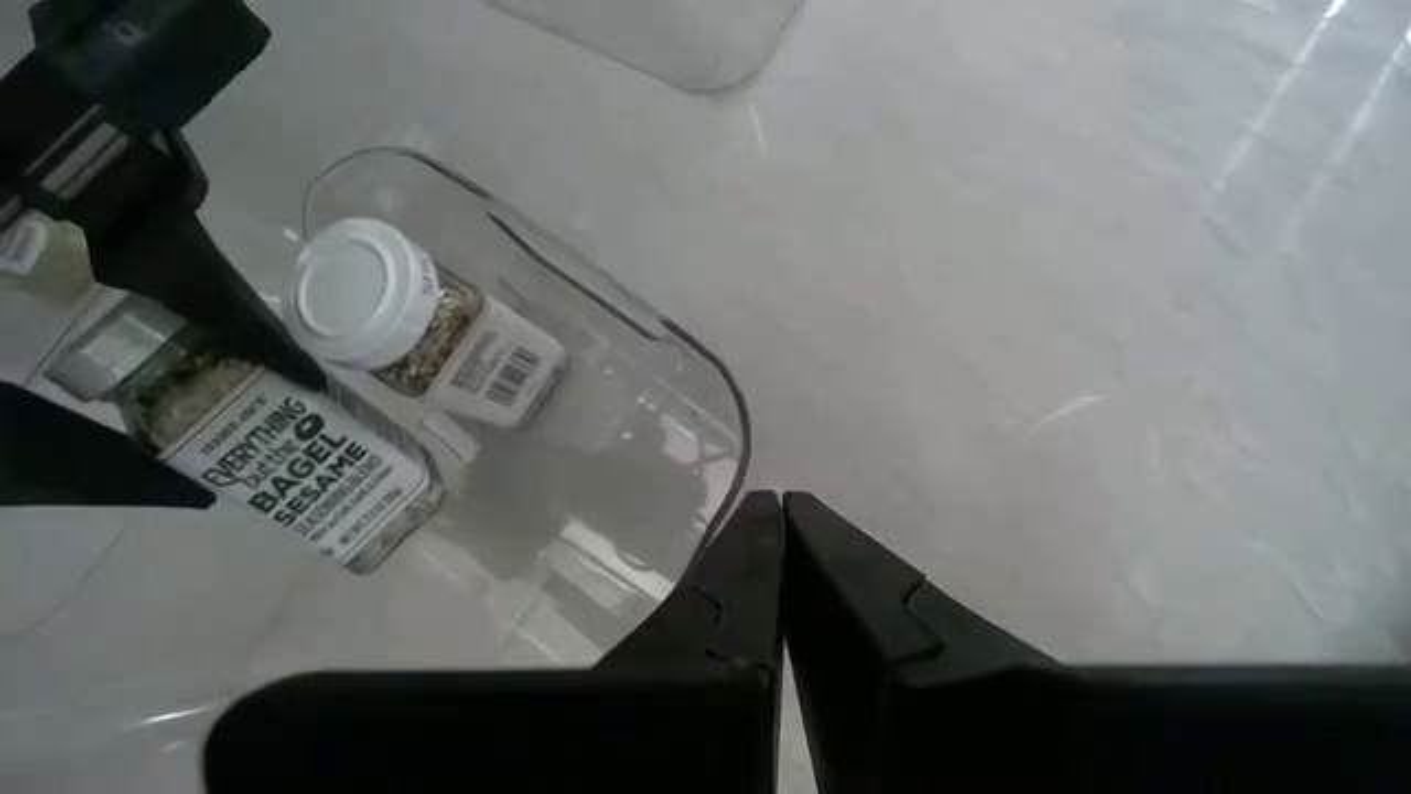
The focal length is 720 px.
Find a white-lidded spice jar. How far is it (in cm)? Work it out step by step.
Position in the image: (389, 318)
Endpoints: (384, 380), (455, 279)
Size in the image = √((455 − 384)² + (380 − 279)²) = 123 px
Real size ≈ 3.8 cm
Depth = focal length × real size / size in the image = 720 × 3.8 / 123 = 22.2 cm
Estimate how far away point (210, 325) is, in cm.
18.0
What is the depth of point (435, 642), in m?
0.304
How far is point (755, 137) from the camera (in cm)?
32.1
